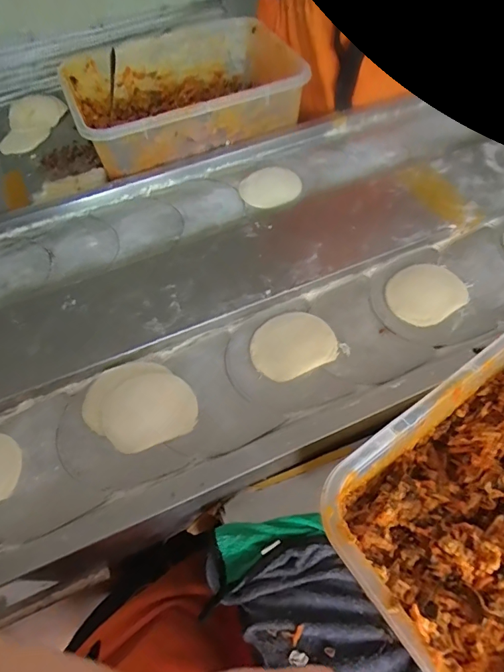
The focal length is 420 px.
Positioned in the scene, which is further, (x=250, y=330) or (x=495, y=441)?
(x=250, y=330)

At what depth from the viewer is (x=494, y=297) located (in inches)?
20.69

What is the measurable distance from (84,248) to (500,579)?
0.592m

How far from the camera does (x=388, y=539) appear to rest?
0.355 m

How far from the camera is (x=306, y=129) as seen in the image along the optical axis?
29.72 inches

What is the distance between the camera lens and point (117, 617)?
0.455m

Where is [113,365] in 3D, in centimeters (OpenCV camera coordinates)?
(-16.4, 3.5, 49.9)

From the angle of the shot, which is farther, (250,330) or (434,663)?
(250,330)

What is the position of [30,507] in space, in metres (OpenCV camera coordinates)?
(-0.221, 0.171, 0.420)

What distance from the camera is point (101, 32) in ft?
2.901

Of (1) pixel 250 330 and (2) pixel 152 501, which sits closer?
(2) pixel 152 501

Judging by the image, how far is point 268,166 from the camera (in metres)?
0.702

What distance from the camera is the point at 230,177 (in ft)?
2.277

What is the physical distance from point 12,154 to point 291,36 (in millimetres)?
568

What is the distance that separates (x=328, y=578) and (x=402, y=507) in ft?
0.325

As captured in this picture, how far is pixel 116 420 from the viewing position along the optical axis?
45.6 centimetres

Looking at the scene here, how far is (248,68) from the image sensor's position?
2.820ft

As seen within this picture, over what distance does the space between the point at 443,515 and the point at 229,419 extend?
22.4 cm

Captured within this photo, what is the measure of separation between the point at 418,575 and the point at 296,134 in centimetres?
68.7

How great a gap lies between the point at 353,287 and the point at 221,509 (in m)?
0.313

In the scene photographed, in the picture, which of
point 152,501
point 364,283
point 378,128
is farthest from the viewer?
point 378,128

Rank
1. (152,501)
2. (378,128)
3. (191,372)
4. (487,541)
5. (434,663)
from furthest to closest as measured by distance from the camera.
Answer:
(378,128) → (191,372) → (152,501) → (487,541) → (434,663)

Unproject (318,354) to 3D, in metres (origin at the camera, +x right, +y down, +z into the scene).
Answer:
(0.078, 0.022, 0.495)
